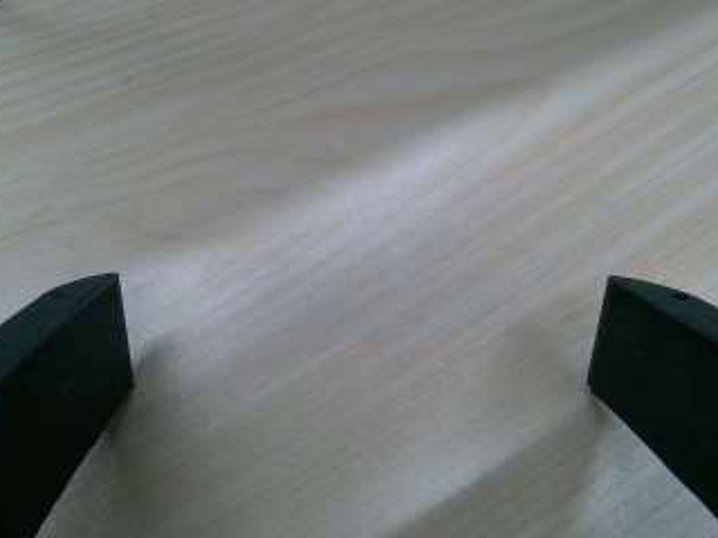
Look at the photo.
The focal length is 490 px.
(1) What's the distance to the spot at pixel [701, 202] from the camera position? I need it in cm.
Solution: The depth is 21.1 cm.
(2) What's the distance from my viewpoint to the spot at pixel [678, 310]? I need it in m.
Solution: It's 0.098 m away.
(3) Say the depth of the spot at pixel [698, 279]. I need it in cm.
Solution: That's 19.2 cm.
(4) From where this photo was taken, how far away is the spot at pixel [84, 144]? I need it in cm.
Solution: 19.0 cm.
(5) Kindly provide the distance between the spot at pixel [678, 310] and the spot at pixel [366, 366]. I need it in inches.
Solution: roughly 3.5 in
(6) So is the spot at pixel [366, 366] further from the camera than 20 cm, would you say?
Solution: no
